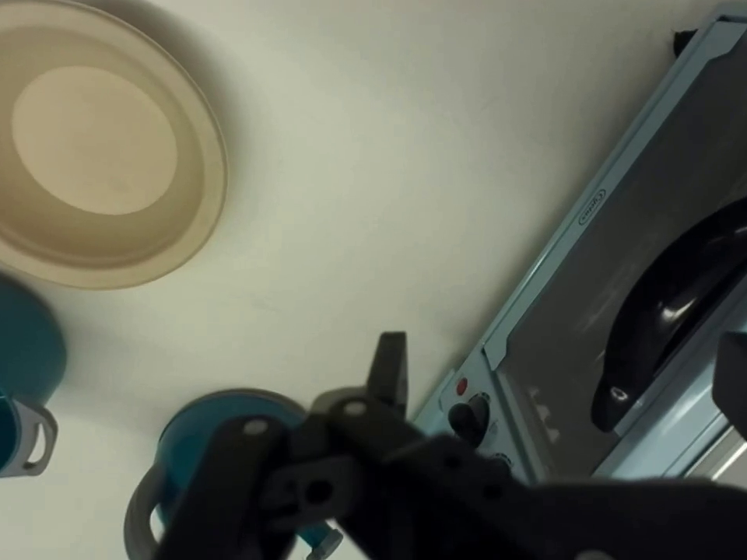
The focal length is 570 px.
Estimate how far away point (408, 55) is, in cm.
34.7
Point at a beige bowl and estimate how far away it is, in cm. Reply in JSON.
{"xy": [85, 152], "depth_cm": 34.3}
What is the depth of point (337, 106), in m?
0.354
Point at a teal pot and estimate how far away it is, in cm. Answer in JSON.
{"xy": [5, 347], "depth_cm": 33.6}
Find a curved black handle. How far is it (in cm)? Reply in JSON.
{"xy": [701, 265], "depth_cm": 22.3}
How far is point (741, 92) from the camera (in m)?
0.366
